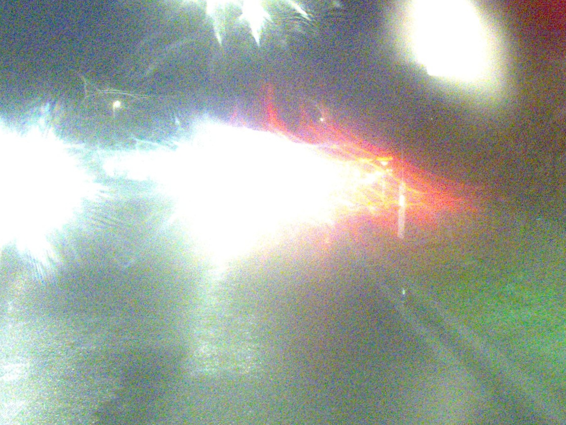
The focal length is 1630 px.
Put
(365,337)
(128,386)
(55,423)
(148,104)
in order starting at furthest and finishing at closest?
1. (148,104)
2. (365,337)
3. (128,386)
4. (55,423)

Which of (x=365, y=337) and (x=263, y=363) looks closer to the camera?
(x=263, y=363)

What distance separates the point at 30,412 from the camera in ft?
32.9

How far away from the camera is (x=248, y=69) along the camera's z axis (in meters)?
70.5

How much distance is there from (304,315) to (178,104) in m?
54.0

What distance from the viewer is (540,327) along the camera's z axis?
13523 mm

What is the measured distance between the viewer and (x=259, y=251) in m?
70.8

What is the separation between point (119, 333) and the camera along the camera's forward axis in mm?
14460

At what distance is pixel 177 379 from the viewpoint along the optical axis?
1177cm

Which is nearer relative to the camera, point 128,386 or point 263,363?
point 128,386

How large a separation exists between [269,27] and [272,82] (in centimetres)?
233

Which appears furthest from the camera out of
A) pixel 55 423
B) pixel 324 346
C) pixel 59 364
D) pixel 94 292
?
pixel 94 292

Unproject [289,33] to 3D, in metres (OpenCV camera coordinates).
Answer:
(0.28, -7.71, 70.36)

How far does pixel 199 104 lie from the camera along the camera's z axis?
232 ft

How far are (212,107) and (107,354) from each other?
2272 inches

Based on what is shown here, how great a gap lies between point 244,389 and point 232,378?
28.3 inches

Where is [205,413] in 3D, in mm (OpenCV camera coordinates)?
(-471, 1209, 9865)

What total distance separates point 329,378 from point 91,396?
6.46 ft

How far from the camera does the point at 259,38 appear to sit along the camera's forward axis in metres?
70.4

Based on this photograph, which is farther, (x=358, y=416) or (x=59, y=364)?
(x=59, y=364)

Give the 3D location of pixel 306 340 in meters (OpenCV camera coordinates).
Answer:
(0.21, 1.13, 14.38)

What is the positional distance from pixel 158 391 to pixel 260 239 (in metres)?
59.9

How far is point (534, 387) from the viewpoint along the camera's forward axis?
11.2 metres
